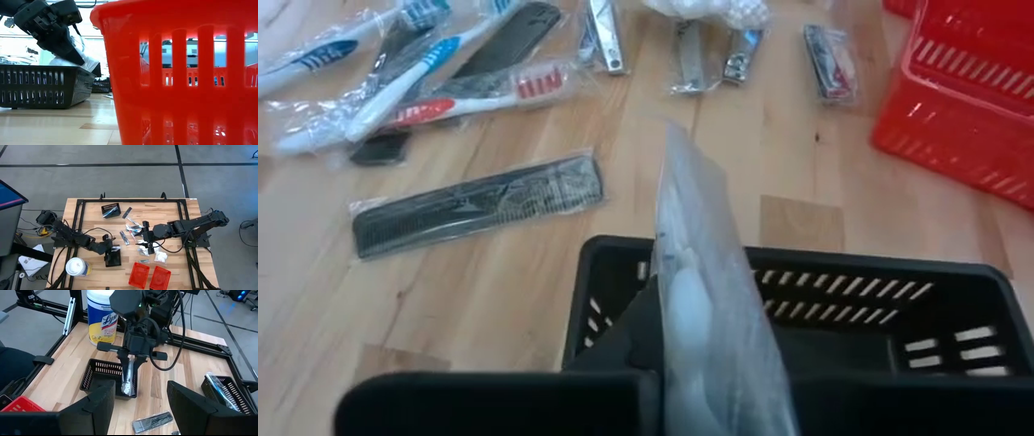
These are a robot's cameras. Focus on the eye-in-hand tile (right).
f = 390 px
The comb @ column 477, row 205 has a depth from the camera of 0.203 m.
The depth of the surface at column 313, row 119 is 0.224 m.
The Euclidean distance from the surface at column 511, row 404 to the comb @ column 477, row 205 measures 0.187 m.
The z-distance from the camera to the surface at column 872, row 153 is 0.238 m.
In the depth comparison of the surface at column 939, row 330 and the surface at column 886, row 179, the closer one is the surface at column 939, row 330.
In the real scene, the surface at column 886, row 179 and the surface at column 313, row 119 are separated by 0.335 m, point to point.
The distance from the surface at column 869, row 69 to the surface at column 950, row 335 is 0.197 m.
